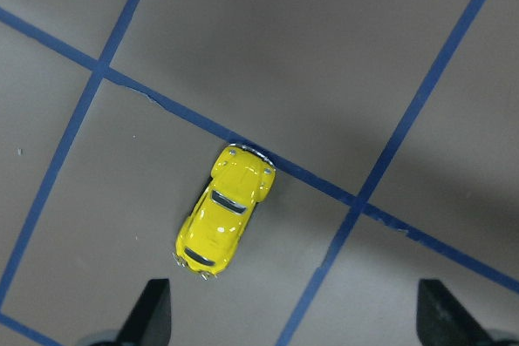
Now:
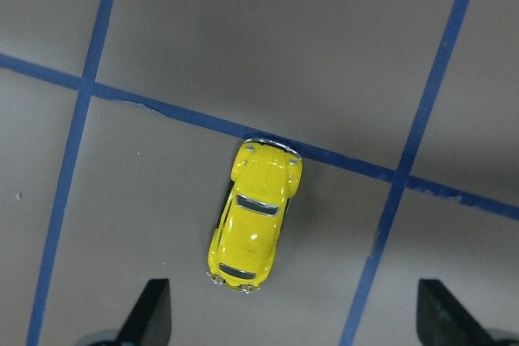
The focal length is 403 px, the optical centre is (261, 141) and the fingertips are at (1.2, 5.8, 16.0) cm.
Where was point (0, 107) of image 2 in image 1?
[20, 71]
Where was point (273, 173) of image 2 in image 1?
[248, 177]
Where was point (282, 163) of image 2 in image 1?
[257, 170]
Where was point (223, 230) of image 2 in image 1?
[194, 218]
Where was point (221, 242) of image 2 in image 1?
[191, 229]
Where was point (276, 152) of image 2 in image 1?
[255, 159]
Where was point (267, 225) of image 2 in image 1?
[233, 221]
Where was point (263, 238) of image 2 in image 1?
[228, 232]
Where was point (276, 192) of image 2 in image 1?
[247, 194]
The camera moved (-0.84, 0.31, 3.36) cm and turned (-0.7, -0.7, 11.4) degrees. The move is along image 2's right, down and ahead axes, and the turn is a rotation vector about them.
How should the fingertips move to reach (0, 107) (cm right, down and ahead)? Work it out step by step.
In image 1: (20, 71)
Lens distortion: small
Corrected for the turn = (20, 71) rotated by (0.7, 0.7, -11.4) degrees = (17, 115)
Shift in x = 17 − 0 = 17 px
Pixels from centre = 17 − 261 = -244 px
Depth = (focal length × move right − pixels from centre × move ahead) ÷ shift = (403 × (-0.84) − (-244) × 3.36) ÷ 17 = (-338.52 − (-819.84)) ÷ 17 = 481.32 ÷ 17 = 28.3 cm
Right of the camera = (x − centre x) × depth ÷ focal length = (0 − 261) × 28.3 ÷ 403 = -18.3 cm
Down from the camera = (y − centre y) × depth ÷ focal length = (107 − 141) × 28.3 ÷ 403 = -2.4 cm
Offset = (right, down, depth) − fingertips = (-18.3, -2.4, 28.3) − (1.2, 5.8, 16.0) = (-19.5, -8.2, 12.3) cm
Between the fingers? no
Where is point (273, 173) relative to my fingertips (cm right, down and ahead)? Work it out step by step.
In image 1: (248, 177)
Lens distortion: small
Corrected for the turn = (248, 177) rotated by (0.7, 0.7, -11.4) degrees = (260, 173)
Shift in x = 260 − 273 = -13 px
Pixels from centre = 260 − 261 = -1 px
Depth = (focal length × move right − pixels from centre × move ahead) ÷ shift = (403 × (-0.84) − (-1) × 3.36) ÷ (-13) = (-338.52 − (-3.36)) ÷ (-13) = -335.16 ÷ (-13) = 25.8 cm
Right of the camera = (x − centre x) × depth ÷ focal length = (273 − 261) × 25.8 ÷ 403 = 0.8 cm
Down from the camera = (y − centre y) × depth ÷ focal length = (173 − 141) × 25.8 ÷ 403 = 2.0 cm
Offset = (right, down, depth) − fingertips = (0.8, 2.0, 25.8) − (1.2, 5.8, 16.0) = (-0.4, -3.8, 9.8) cm
Between the fingers? no
